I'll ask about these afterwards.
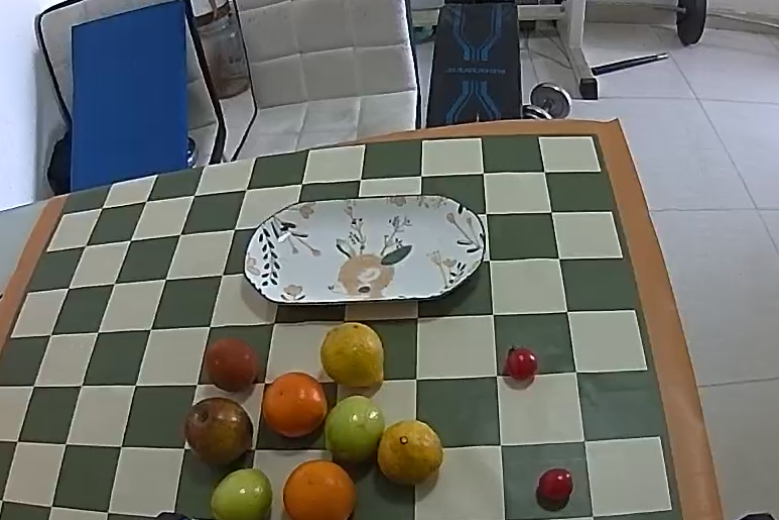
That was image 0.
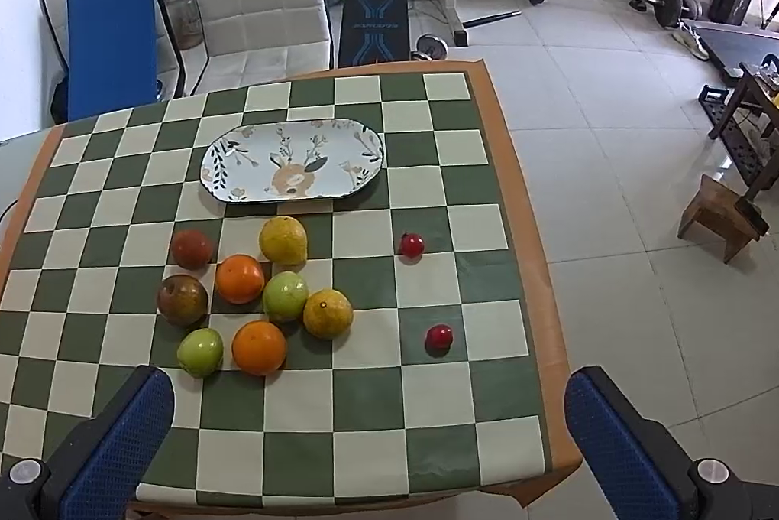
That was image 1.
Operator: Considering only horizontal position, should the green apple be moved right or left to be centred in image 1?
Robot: right
